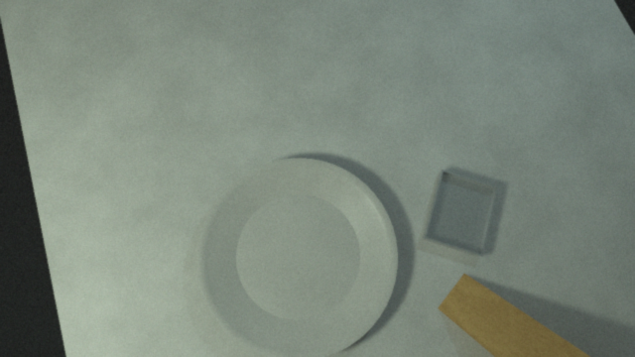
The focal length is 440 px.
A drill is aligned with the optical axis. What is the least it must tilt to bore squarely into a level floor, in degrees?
approx. 14 deg

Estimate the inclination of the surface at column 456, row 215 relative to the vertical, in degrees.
approx. 90 deg

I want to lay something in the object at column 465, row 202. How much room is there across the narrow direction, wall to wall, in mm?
approx. 52 mm

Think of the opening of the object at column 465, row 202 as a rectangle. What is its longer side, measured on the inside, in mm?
approx. 66 mm

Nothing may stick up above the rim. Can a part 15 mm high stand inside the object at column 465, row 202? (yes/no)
no

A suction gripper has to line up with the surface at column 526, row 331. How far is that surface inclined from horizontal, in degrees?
approx. 27 deg

